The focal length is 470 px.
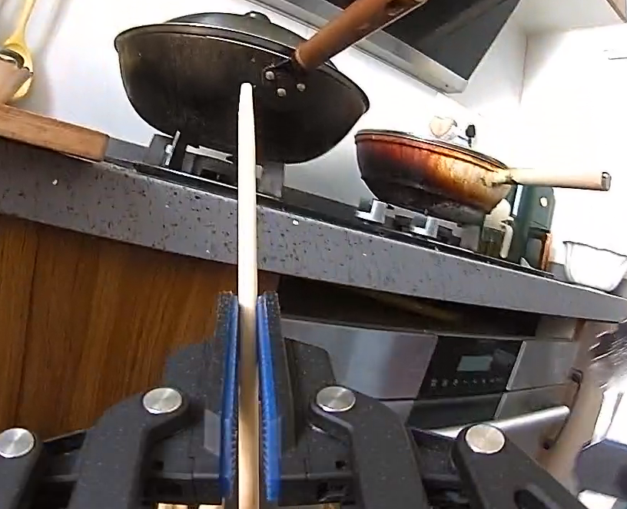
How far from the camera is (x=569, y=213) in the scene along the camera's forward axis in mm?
1170

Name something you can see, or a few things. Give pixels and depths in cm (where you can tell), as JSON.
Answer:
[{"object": "pale wooden chopstick", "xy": [245, 191]}, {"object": "cutting board", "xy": [3, 118], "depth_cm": 19.8}]

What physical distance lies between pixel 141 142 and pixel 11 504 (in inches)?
32.77

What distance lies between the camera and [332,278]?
365mm

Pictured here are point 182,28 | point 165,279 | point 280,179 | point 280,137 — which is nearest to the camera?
point 165,279

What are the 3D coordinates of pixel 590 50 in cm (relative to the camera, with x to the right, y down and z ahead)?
(85.1, -56.2, 113.9)

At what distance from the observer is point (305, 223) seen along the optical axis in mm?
342

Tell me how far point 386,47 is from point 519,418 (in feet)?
2.654

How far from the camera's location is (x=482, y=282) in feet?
1.535

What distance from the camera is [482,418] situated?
58.7 centimetres

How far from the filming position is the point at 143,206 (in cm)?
28.0

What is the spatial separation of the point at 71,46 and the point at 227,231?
64.7cm

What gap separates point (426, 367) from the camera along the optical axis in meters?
0.493

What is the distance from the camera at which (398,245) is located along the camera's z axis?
1.294ft

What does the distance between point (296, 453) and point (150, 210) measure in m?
0.238

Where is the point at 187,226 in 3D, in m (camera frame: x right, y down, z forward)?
(-0.081, -0.018, 0.298)

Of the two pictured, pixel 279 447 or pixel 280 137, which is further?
pixel 280 137

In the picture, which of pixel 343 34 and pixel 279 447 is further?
pixel 343 34
